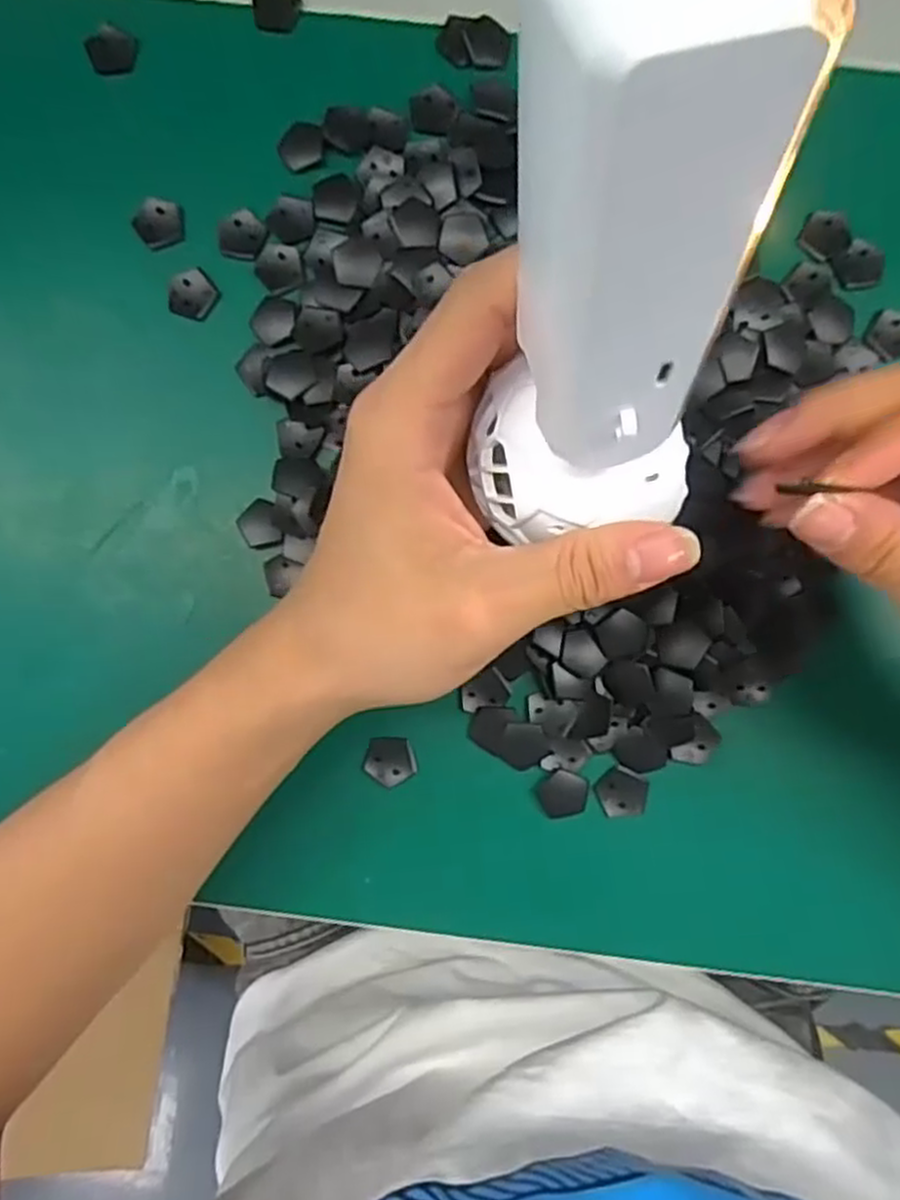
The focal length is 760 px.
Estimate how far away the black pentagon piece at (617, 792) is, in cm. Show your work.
Endpoints: (593, 790), (648, 790)
Actual span ~ 2.1 cm
Span in pixels = 648 - 593 = 55 px
Distance from the camera = focal length * actual span / span in pixels = 760 * 2.1 / 55 = 29.0 cm
